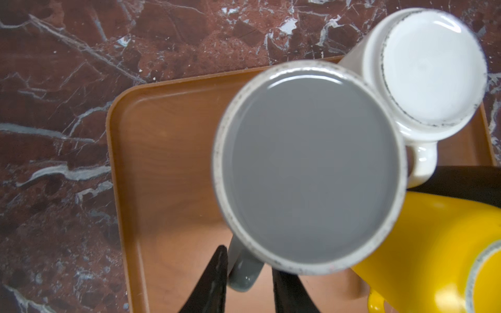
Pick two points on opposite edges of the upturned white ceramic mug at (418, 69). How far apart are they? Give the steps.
Actual size: about 8.1 cm
Edges: (387, 16), (455, 133)
Size in the image = sqrt((455 - 387)^2 + (133 - 16)^2) = 135 px
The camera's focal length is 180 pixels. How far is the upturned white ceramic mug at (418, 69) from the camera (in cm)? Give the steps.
Depth = focal length * actual size / size in the image = 180 * 8.1 / 135 = 10.8 cm
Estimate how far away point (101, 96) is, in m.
0.175
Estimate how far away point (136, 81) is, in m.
0.179
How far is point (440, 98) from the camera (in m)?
0.109
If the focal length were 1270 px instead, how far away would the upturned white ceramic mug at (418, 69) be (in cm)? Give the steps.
Depth = focal length * actual size / size in the image = 1270 * 8.1 / 135 = 76.2 cm
